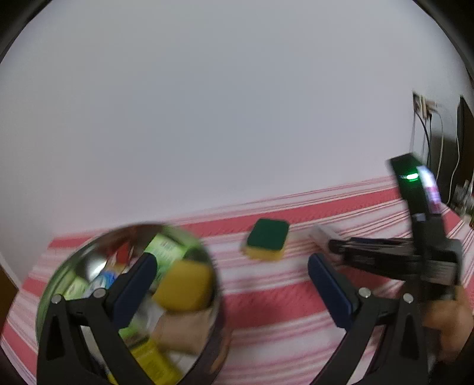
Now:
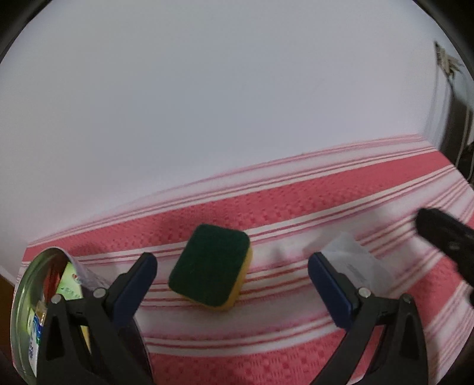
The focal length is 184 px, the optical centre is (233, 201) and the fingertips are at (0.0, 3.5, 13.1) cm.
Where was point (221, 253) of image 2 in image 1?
[274, 231]
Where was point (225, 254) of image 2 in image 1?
[276, 234]
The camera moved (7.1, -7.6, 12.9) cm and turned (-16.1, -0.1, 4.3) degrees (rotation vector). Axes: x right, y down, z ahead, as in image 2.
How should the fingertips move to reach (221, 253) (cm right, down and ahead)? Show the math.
Match in image 1: (274, 231)
Lens distortion: small
Corrected for the turn = (274, 231) rotated by (16.1, 0.1, -4.3) degrees = (274, 176)
Disparity in y = 176 − 253 = -77 px
Pixels from centre = 176 − 201 = -25 px
Depth = (focal length × move down − pixels from centre × move ahead) / disparity = (184 × (-7.6) − (-25) × 12.9) / (-77) = (-1398.4 − (-322.5)) / (-77) = -1075.9 / (-77) = 14.0 cm
Right of the camera ≈ -1.0 cm
Down from the camera ≈ 4.1 cm
From the fingertips = (right, down, depth) − fingertips = (-1.0, 4.1, 14.0) − (0.0, 3.5, 13.1) = (-1.0, 0.6, 0.9) cm
Would the fingertips close on that exact spot? maybe
